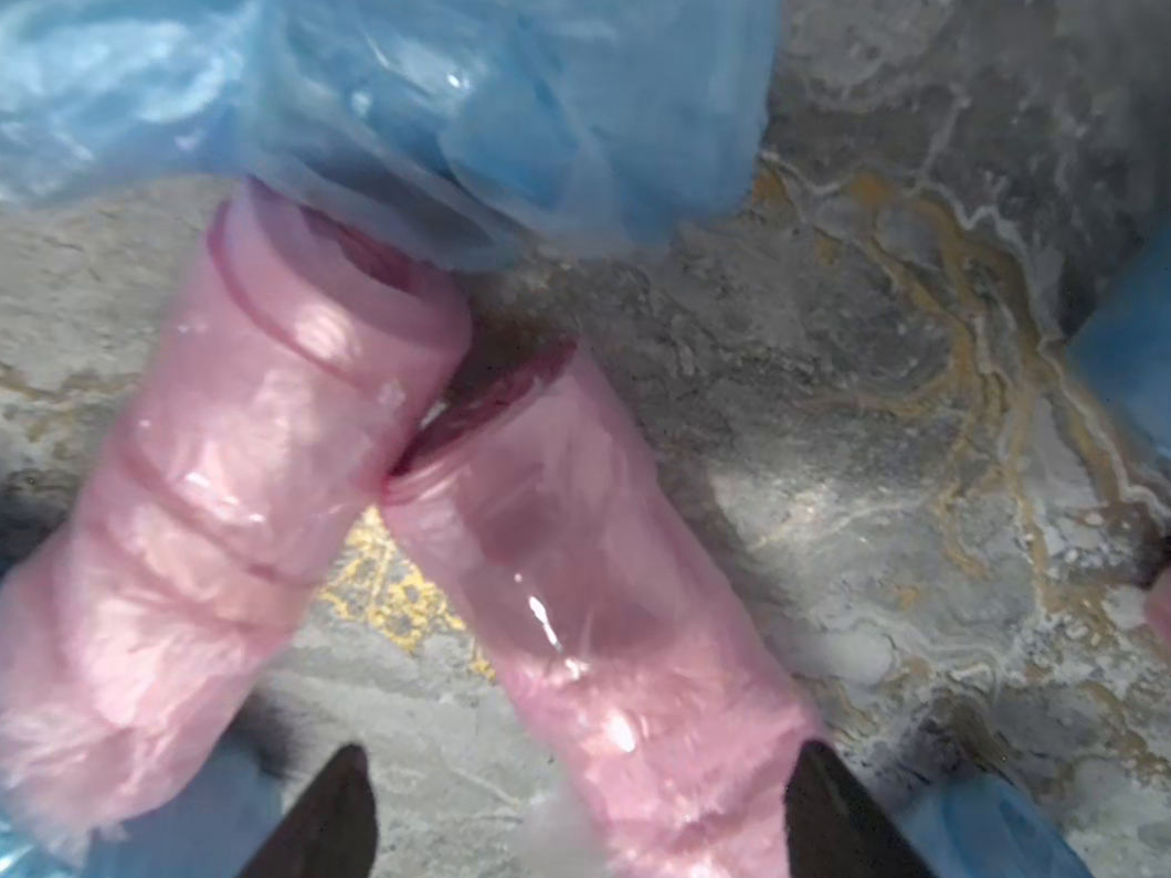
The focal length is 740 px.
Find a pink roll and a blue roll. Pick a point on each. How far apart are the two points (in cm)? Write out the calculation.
Pink roll: pixel (527, 511), depth ≈ 10.5 cm
Blue roll: pixel (491, 70), depth ≈ 8.3 cm
Difference across the image ≈ 5.0 cm
Depth difference = 10.5 - 8.3 = 2.2 cm
Total distance = sqrt(difference across the image^2 + depth difference^2) = sqrt(5.0^2 + 2.2^2) = 5.5 cm
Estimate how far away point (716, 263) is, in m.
0.122
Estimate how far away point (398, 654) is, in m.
0.149
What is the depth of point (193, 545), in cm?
10.2
